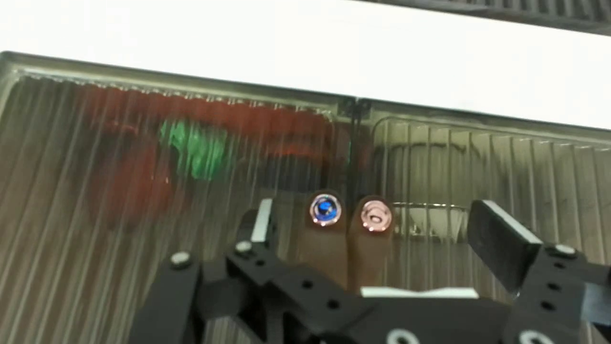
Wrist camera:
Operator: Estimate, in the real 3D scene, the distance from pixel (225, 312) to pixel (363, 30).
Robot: 17.6 centimeters
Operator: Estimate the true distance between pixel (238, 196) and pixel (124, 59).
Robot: 15.4 centimeters
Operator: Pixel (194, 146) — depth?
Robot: 31.9 centimeters
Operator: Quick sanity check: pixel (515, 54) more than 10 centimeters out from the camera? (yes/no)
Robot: Yes
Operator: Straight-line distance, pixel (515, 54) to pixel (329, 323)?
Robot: 20.9 centimeters
